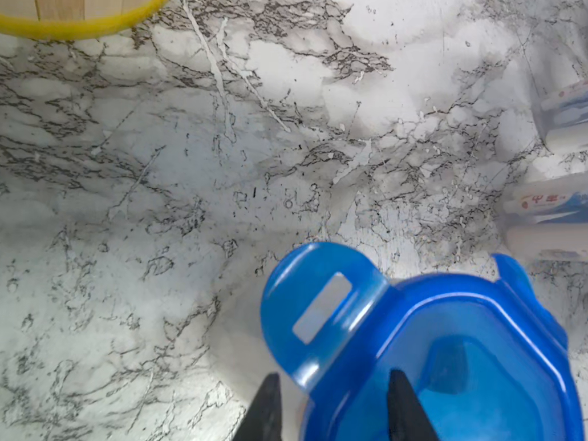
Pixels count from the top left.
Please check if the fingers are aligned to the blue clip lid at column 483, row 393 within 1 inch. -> no
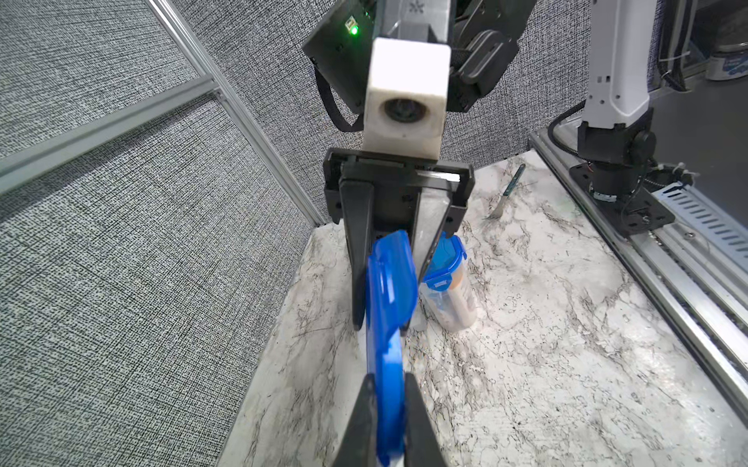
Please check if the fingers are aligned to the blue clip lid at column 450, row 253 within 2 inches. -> no
